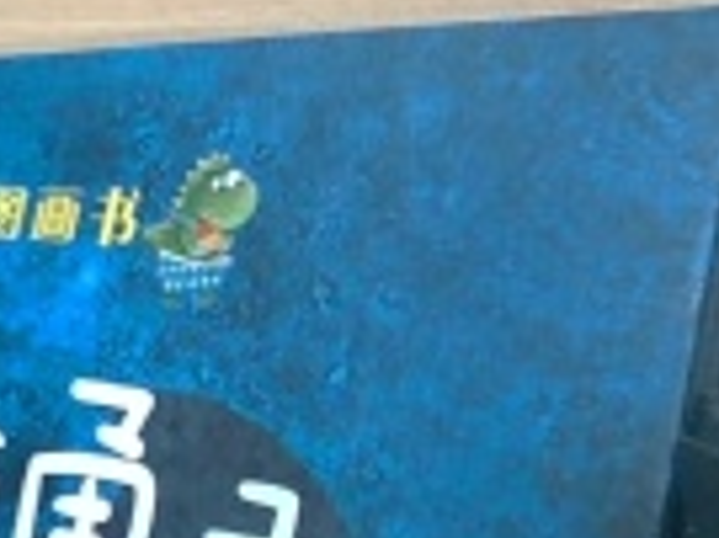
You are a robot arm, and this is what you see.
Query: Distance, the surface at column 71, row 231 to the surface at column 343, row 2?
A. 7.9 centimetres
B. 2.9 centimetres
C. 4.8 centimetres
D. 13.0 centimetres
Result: C
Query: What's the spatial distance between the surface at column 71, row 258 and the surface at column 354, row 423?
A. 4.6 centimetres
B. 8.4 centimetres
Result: A
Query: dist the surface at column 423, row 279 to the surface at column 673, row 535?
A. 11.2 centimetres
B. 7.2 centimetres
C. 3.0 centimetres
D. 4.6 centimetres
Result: C
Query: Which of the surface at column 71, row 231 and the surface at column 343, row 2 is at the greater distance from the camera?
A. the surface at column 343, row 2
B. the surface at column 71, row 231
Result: A
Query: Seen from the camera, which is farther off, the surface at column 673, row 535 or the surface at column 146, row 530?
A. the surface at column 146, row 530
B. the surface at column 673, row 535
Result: A
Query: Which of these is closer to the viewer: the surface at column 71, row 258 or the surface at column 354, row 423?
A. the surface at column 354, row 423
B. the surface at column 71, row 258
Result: A
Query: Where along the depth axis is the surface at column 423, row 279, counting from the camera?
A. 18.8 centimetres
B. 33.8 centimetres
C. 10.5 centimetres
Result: C
